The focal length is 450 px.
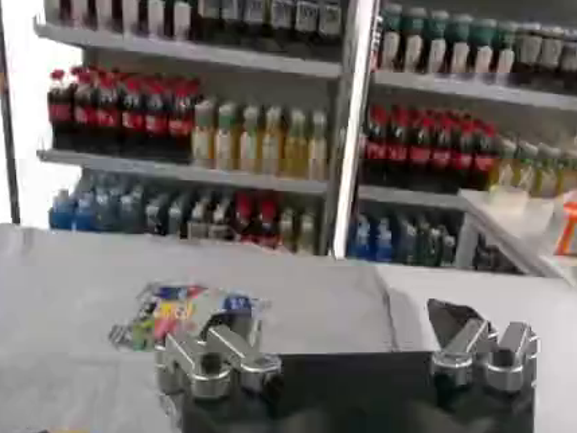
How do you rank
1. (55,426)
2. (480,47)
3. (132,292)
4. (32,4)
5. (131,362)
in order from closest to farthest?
(55,426) → (131,362) → (132,292) → (480,47) → (32,4)

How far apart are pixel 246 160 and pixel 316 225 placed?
12.81 inches

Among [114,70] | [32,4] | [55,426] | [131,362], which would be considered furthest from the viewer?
[32,4]

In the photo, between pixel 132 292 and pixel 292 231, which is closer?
pixel 132 292

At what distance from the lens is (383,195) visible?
1.393 metres

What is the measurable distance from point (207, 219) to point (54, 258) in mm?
879

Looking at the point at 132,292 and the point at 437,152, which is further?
the point at 437,152

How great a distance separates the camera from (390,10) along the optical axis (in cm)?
132.2

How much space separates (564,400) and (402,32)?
119.5cm

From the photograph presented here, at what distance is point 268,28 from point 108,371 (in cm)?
118.6

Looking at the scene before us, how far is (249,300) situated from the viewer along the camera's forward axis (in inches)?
21.65

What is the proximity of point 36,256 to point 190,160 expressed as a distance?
85.9 centimetres

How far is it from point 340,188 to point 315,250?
28.8cm

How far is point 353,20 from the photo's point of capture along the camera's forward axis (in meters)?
1.293

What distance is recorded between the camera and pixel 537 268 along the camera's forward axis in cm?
80.0

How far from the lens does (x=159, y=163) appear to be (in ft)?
4.589

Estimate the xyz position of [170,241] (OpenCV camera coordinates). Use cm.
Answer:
(-17.7, 3.8, 69.3)

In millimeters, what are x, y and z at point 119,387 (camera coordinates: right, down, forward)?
(-143, 146, 390)

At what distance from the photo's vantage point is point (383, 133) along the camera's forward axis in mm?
1398

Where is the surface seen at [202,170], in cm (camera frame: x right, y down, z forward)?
(-26.2, -14.3, 140.6)

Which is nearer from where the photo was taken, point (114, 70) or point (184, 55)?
point (184, 55)

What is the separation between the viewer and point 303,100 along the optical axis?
171.4cm

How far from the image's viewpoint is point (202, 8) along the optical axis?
133.0 centimetres
